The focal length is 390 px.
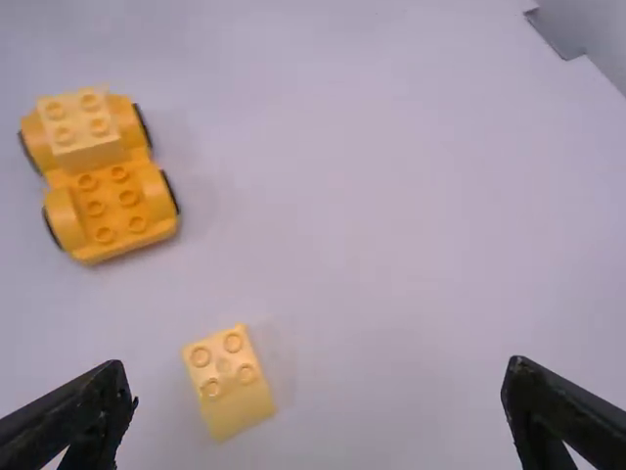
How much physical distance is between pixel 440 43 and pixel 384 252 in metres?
0.205

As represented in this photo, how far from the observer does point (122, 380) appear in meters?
0.093

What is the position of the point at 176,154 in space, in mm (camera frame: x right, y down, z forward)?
(-85, -53, 236)

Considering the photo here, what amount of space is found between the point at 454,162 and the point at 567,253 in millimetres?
101

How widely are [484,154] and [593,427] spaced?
25.4 centimetres

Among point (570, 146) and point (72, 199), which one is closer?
point (72, 199)

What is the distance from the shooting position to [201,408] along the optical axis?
170mm

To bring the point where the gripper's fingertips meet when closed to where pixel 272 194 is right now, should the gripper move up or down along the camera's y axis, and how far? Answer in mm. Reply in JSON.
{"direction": "up", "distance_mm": 63}

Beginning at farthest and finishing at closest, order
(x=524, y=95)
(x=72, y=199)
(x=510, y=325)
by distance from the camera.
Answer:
(x=524, y=95) > (x=510, y=325) > (x=72, y=199)

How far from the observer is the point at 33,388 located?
0.176m

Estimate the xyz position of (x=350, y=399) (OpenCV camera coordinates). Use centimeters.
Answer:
(1.9, 8.4, 20.1)

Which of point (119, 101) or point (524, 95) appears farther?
point (524, 95)

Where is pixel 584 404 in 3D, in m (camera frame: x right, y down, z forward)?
(0.048, 0.029, 0.067)

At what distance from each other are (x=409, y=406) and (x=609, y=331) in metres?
0.152

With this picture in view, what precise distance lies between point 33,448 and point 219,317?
0.140m

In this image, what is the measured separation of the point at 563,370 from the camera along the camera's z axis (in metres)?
0.232

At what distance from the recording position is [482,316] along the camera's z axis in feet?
0.770

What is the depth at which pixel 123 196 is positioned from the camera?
0.197 meters

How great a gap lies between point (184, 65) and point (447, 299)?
0.233 meters

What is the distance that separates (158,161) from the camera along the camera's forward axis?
23.2 cm

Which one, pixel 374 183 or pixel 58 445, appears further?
pixel 374 183

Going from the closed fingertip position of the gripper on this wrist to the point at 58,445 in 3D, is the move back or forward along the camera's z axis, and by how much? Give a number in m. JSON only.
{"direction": "back", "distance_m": 0.025}

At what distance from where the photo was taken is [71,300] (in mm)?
193

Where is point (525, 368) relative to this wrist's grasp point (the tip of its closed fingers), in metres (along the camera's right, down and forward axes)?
(0.047, -0.006, -0.010)

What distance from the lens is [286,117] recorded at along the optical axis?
26.3 cm

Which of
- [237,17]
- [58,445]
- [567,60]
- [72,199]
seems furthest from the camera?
[567,60]

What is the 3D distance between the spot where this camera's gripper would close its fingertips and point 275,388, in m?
0.111
